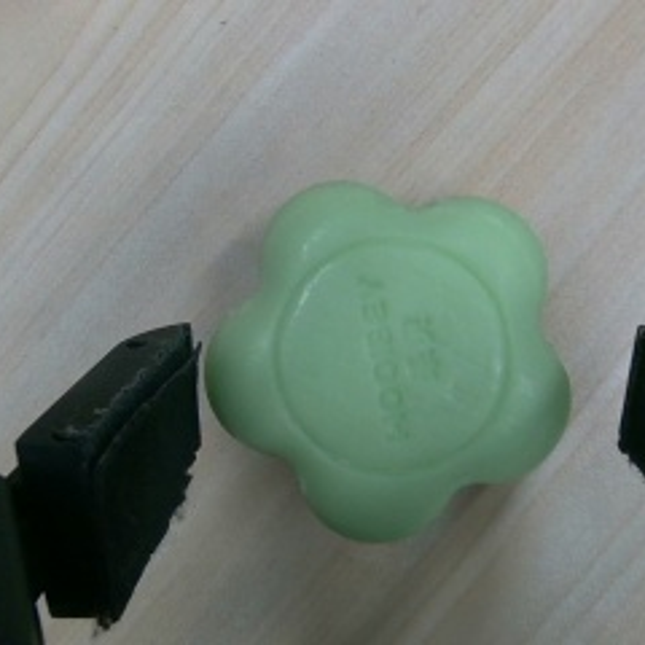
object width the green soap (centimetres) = 5.7
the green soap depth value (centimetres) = 9.6
